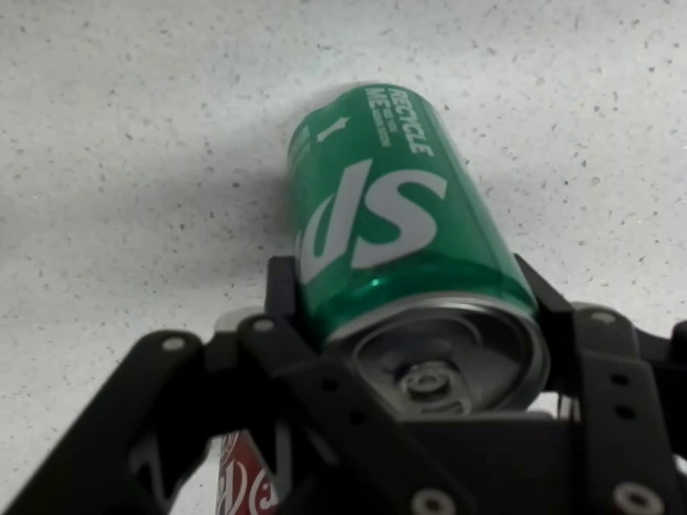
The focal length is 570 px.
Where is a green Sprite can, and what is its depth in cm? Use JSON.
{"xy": [419, 305], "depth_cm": 12.3}
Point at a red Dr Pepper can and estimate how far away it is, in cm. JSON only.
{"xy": [238, 465], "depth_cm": 23.3}
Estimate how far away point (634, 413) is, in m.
0.085
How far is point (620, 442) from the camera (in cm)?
7.9
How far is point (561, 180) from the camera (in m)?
0.223
